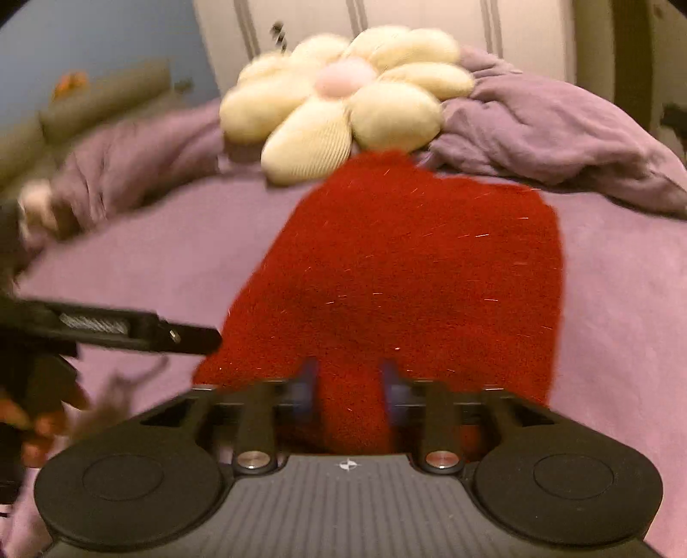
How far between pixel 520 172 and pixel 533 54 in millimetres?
1674

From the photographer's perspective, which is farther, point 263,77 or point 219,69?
point 219,69

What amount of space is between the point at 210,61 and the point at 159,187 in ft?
6.497

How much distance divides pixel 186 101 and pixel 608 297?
246.6cm

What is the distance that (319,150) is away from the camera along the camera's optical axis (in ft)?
1.621

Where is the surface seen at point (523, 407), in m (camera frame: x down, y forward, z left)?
(0.033, 0.075, -0.049)

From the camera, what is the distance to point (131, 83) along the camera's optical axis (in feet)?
3.663

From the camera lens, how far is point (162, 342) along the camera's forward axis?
0.137 m

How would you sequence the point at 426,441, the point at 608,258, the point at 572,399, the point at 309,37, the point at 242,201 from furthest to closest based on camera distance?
1. the point at 309,37
2. the point at 242,201
3. the point at 608,258
4. the point at 572,399
5. the point at 426,441

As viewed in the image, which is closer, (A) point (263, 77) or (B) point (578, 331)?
(B) point (578, 331)

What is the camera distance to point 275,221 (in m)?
0.424

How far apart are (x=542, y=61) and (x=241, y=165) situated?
5.942 feet

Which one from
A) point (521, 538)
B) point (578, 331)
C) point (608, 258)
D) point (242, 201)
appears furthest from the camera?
point (242, 201)

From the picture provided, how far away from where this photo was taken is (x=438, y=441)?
6.3cm

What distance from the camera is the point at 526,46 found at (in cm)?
120.4

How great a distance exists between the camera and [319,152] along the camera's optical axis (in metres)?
0.494

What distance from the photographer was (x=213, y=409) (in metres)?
0.078

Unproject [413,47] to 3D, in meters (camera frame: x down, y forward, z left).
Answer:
(-0.516, 0.526, -0.138)

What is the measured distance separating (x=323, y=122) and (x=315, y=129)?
0.021 m

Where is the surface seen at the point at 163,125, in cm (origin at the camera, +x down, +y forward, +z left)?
(-40.0, 60.5, 44.8)

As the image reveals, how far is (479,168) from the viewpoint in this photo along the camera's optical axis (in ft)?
1.343

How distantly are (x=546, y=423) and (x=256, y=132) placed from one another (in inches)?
25.18
